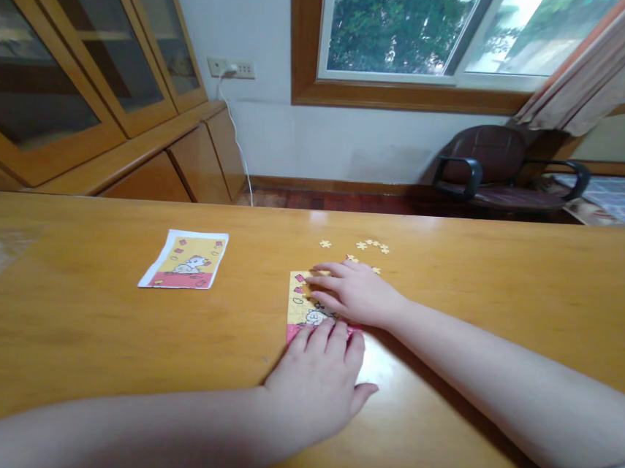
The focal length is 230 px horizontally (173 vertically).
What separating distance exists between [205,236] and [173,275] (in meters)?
0.11

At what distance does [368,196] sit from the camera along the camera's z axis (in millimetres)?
1948

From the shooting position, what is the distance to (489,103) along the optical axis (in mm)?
1366

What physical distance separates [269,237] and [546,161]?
1957 millimetres

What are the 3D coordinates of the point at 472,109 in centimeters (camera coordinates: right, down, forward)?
(92.5, -96.2, 142.1)

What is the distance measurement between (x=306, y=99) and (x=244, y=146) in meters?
0.53

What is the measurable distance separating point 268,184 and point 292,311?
1.67 metres

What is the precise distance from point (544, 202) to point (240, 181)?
180.4 centimetres

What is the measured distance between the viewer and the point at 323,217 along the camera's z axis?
51.5 cm

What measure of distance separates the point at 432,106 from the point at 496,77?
30.8 cm

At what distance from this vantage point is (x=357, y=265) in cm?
33.7

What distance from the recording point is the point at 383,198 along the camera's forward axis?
1.93 metres

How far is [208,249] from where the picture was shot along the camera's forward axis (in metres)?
0.41

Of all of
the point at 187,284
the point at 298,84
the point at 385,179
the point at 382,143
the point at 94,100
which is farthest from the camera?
the point at 385,179

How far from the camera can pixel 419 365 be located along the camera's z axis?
26.4cm

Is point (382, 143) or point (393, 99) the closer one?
point (393, 99)

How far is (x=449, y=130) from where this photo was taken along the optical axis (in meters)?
1.52

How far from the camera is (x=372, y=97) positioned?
4.442ft

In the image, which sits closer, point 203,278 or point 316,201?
point 203,278

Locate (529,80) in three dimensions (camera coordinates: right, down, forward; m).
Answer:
(1.106, -1.044, 1.271)

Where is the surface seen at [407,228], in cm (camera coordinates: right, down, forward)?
(19.9, -1.4, 49.3)

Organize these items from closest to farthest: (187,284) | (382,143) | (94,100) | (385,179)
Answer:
1. (187,284)
2. (94,100)
3. (382,143)
4. (385,179)

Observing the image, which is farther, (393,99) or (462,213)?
(462,213)
